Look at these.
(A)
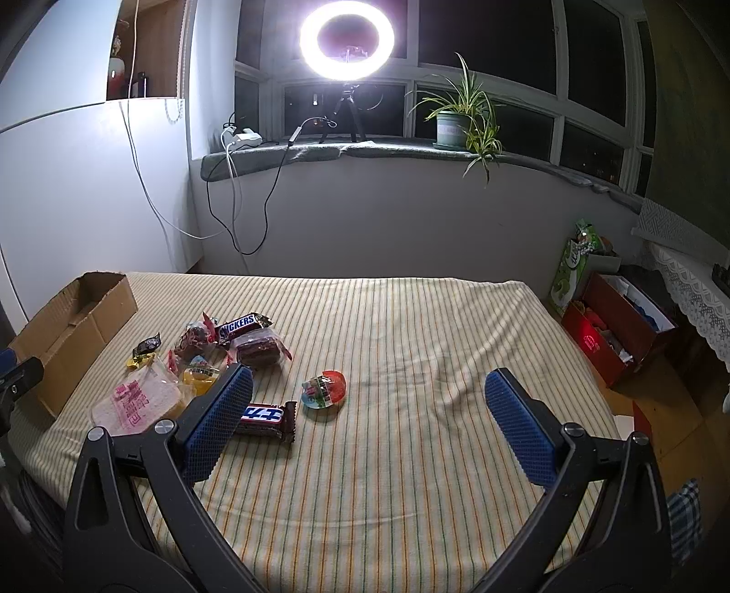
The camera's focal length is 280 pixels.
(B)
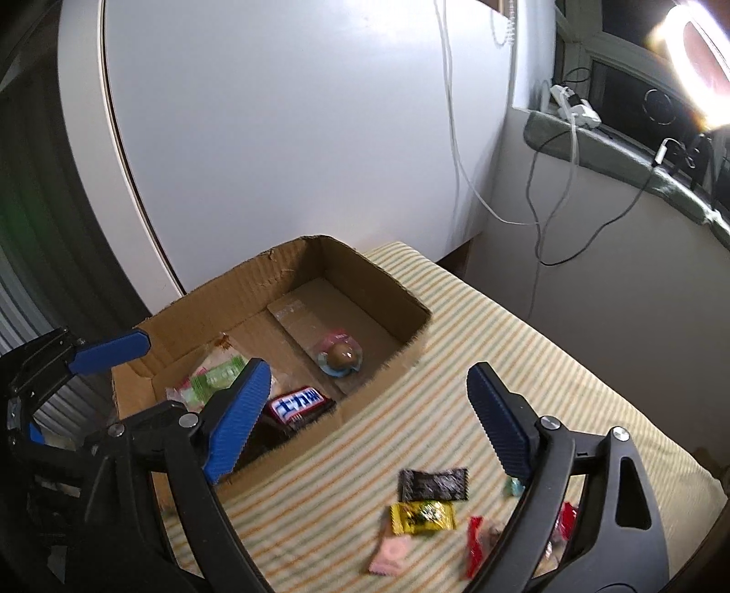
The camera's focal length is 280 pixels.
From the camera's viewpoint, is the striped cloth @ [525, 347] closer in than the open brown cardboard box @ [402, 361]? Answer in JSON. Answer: {"result": false}
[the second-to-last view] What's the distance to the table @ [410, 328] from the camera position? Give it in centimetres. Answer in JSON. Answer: {"result_cm": 34.9}
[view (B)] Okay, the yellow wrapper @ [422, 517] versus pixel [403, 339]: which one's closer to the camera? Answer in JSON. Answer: {"result": "yellow wrapper @ [422, 517]"}
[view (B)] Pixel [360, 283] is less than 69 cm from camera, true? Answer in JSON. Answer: {"result": true}
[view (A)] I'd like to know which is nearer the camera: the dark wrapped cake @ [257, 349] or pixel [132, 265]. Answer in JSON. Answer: {"result": "dark wrapped cake @ [257, 349]"}
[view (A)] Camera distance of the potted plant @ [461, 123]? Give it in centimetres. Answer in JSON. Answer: {"result_cm": 62.5}
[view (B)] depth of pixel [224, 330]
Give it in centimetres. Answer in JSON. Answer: {"result_cm": 27.1}
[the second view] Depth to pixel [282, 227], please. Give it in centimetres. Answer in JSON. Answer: {"result_cm": 28.6}
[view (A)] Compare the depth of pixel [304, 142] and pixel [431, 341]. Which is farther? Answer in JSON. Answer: {"result": "pixel [304, 142]"}
